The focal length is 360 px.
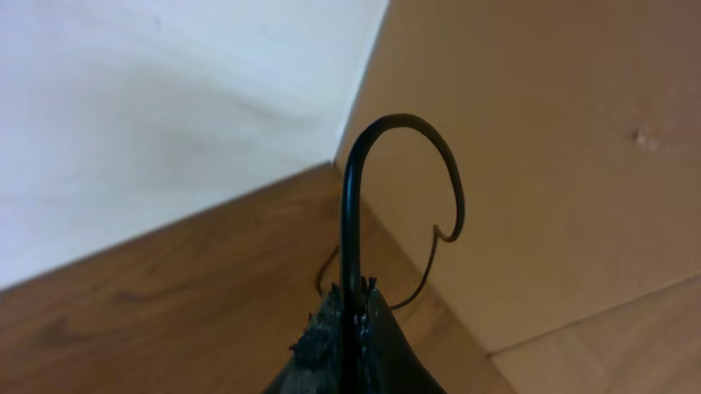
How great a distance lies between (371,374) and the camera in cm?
6.0

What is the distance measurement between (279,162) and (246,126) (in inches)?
4.89

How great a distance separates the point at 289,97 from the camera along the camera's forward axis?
48.4 cm

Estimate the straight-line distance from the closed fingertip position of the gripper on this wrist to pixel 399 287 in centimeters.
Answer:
49.2

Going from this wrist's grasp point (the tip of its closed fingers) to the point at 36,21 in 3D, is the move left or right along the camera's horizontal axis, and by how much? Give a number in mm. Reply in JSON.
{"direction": "left", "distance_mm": 224}

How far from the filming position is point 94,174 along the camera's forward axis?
372 millimetres

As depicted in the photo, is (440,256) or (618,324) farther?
(440,256)

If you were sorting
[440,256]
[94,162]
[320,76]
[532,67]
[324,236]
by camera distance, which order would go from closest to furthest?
[532,67], [94,162], [320,76], [440,256], [324,236]

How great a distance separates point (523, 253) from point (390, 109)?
26.2 centimetres

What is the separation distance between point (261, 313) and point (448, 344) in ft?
0.915

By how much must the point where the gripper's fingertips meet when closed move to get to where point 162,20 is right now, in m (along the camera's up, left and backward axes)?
(0.188, 0.161, -0.213)

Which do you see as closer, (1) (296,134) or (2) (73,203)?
(2) (73,203)

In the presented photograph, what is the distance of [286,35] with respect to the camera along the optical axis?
405 mm

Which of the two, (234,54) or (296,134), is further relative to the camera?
(296,134)

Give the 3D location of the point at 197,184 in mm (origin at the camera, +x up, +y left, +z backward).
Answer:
(15, 207, -491)

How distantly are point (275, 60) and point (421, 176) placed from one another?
10.00 inches

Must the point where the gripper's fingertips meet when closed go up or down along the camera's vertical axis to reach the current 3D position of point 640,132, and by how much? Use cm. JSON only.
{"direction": "up", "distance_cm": 8.6}

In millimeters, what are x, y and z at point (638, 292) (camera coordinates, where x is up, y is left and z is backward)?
(-93, -279, -337)

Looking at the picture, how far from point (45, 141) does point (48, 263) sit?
0.608 feet

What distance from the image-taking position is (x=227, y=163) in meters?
0.498

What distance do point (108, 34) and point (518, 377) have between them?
0.628 meters

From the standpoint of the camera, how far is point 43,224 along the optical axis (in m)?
0.375

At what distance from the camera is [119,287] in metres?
0.464

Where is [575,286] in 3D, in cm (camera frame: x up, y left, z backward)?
(-10.0, -25.1, -38.7)

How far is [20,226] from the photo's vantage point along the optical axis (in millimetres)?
359

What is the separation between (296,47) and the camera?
427 mm

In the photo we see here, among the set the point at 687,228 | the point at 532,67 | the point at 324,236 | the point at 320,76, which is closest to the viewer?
the point at 687,228
